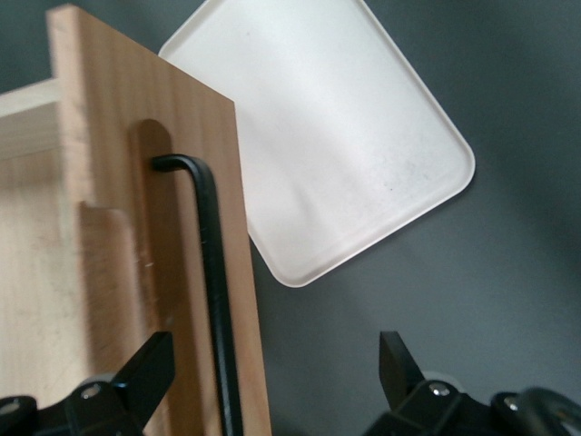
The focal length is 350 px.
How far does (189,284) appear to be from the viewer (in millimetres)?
183

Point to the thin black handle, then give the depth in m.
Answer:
[210, 272], 0.166 m

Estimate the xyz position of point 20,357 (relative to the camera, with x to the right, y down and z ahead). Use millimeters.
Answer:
(-202, 103, 256)

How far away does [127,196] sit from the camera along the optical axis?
0.506 ft

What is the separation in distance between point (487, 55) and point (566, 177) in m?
0.149

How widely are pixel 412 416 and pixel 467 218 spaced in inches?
13.48

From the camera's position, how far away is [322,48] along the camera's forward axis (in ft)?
1.396

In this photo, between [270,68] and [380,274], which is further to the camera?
[270,68]

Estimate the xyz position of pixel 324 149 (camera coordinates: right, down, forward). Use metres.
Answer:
(0.037, -0.085, 0.431)

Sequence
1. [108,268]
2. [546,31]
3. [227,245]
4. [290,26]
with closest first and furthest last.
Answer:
[108,268] → [227,245] → [546,31] → [290,26]

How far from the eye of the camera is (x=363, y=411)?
433 millimetres

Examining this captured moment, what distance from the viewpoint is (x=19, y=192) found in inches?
9.92

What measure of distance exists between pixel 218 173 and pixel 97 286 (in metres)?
0.107

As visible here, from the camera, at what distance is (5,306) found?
0.850 ft

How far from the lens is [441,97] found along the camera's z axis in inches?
15.13

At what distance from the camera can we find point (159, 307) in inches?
6.38

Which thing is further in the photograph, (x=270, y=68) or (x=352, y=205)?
(x=270, y=68)

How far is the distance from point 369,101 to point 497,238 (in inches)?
8.22
